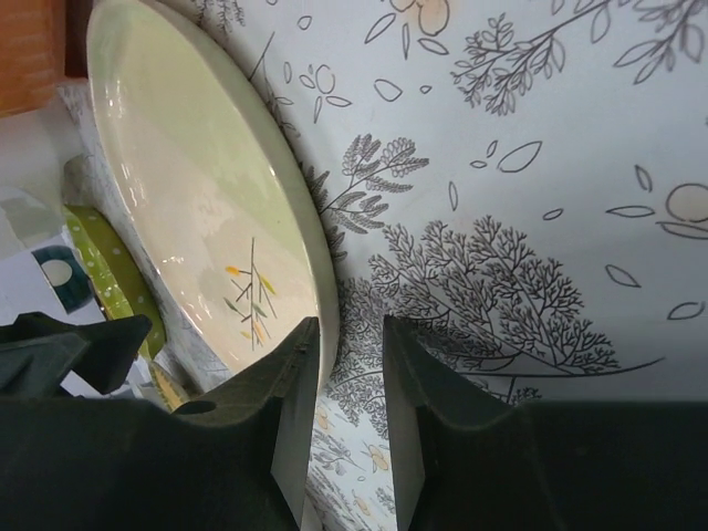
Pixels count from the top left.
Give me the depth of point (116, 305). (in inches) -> Roughly 22.0 inches.
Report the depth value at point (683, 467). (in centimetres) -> Roughly 3.1 centimetres.
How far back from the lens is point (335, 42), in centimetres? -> Roughly 11.5 centimetres.
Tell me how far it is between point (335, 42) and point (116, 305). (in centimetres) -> Roughly 54.9 centimetres.
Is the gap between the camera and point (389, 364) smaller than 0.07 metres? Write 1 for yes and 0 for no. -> 0
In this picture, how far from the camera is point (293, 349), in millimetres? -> Roughly 110 millimetres.
